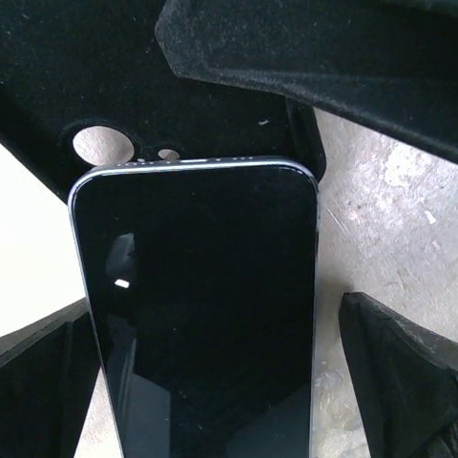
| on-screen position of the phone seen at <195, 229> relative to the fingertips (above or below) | above |
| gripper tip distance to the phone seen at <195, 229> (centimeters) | 4.1 |
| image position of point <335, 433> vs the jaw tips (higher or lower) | lower |
